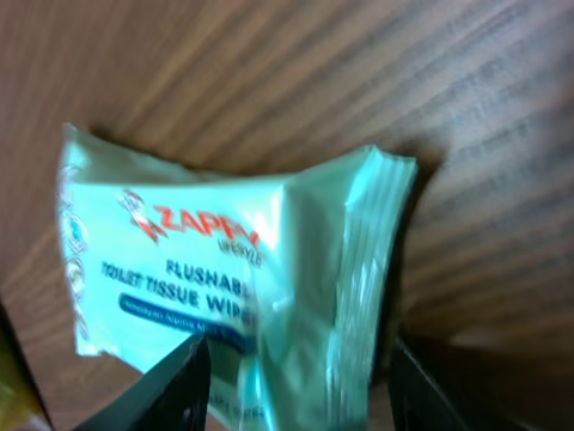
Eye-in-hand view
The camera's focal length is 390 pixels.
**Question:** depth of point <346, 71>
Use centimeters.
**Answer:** 8.7 centimeters

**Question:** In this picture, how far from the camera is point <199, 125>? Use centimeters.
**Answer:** 11.7 centimeters

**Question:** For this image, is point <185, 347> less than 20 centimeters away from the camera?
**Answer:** yep

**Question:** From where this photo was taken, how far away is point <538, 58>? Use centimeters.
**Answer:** 6.6 centimeters

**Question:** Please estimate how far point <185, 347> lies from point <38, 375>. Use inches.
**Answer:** 9.0 inches

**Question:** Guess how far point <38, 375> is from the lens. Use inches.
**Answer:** 9.9 inches

